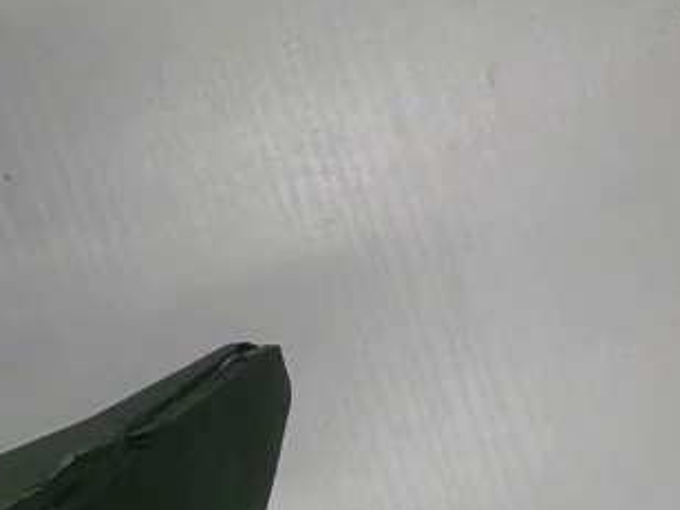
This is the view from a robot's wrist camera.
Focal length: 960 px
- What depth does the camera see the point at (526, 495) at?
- 32.0 cm
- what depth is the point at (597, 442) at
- 32.5 cm
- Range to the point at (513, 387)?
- 31.5 cm
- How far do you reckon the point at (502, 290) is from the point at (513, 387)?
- 3.3 cm
